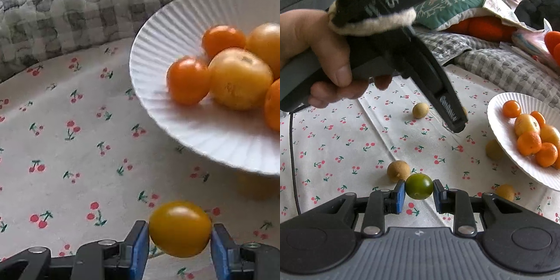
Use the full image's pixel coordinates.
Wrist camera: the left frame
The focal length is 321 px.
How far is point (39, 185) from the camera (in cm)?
22.2
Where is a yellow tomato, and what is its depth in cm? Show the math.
Pixel: (180, 228)
Endpoints: (174, 256), (184, 201)
Size in the image = sqrt((184 - 174)^2 + (256 - 201)^2) = 56 px
Real size ≈ 2.7 cm
Distance from the camera = focal length * real size / size in the image = 321 * 2.7 / 56 = 15.5 cm
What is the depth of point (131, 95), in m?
0.265
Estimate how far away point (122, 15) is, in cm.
28.7
